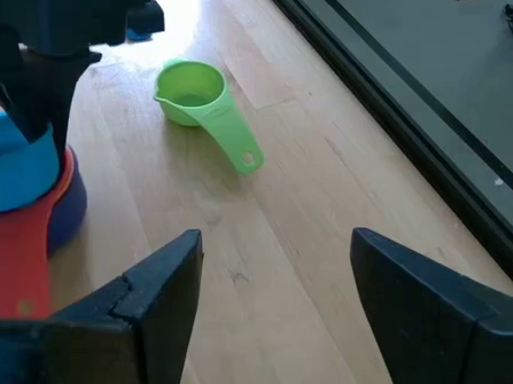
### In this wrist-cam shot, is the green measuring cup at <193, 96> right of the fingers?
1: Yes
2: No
2

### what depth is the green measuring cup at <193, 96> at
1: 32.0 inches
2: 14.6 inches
2

